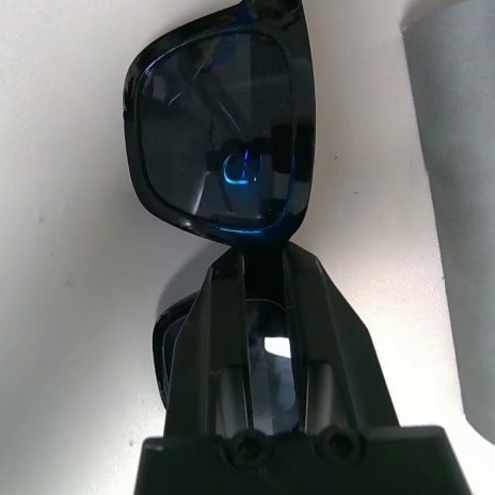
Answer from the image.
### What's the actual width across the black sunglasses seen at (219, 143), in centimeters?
5

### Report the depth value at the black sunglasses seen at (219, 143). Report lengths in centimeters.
12

